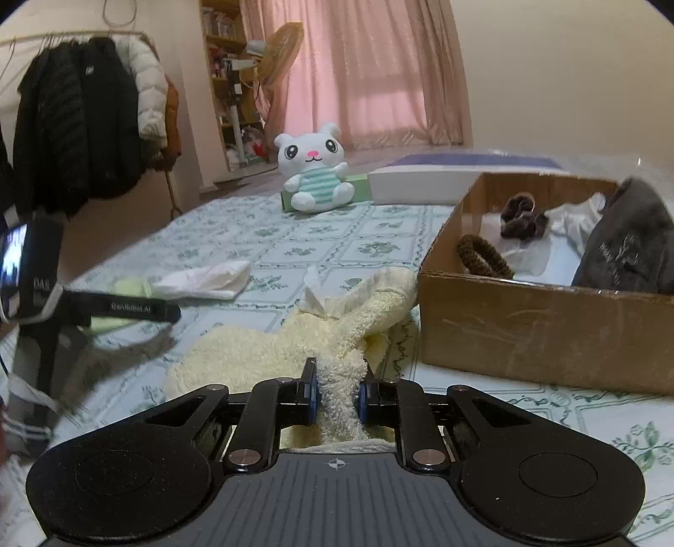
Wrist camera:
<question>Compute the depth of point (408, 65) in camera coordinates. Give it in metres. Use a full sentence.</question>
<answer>The depth of point (408, 65) is 1.628 m.</answer>
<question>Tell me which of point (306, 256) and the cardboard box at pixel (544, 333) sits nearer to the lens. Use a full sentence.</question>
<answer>Checking point (306, 256) against the cardboard box at pixel (544, 333), the one with less depth is the cardboard box at pixel (544, 333).</answer>
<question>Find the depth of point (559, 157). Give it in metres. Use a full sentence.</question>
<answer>The range from the camera to point (559, 157) is 0.915 m.</answer>
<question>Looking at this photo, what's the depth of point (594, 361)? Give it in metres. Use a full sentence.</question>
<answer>Along the camera's viewing axis, point (594, 361) is 0.126 m out.</answer>
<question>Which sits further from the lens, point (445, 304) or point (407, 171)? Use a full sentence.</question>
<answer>Between point (445, 304) and point (407, 171), the one that lies farther from the camera is point (407, 171).</answer>
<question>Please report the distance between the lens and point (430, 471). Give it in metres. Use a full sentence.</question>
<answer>Looking through the camera, point (430, 471) is about 0.053 m away.</answer>
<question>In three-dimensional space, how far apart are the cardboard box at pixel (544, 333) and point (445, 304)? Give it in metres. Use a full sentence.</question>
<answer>The cardboard box at pixel (544, 333) and point (445, 304) are 0.058 m apart.</answer>
